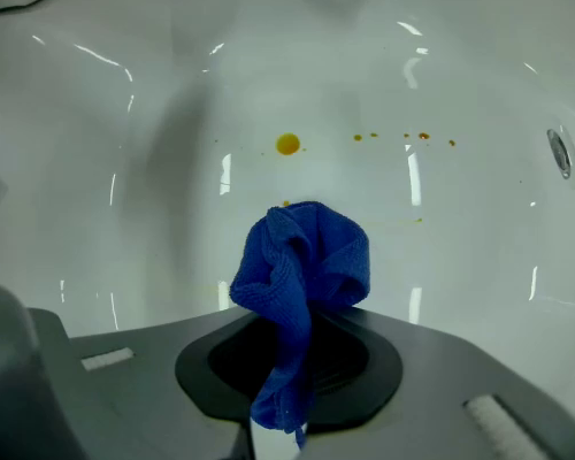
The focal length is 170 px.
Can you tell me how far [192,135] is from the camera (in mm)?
133

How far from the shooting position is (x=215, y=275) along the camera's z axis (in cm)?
12.9

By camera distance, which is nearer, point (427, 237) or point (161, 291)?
point (427, 237)

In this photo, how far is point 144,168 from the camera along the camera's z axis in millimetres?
142

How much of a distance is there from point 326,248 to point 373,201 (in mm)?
45

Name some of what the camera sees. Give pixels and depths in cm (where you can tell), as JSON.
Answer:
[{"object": "round fitting", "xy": [559, 153]}, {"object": "yellow stain", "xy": [286, 145], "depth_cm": 11.8}]

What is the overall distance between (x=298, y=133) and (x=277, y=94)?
0.045 meters

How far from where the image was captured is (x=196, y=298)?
0.133 m

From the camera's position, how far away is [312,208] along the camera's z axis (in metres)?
0.114

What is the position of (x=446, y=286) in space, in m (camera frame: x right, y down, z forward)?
(0.112, 0.044, 0.094)

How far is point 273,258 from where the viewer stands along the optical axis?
3.52 inches

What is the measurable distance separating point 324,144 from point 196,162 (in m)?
0.108

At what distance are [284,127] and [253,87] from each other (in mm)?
55

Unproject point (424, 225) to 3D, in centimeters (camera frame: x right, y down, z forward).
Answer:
(9.3, -0.1, 9.8)

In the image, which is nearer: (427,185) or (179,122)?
(427,185)

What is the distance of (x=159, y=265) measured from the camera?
140 mm

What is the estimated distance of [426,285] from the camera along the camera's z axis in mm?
98

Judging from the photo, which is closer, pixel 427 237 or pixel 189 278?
pixel 427 237
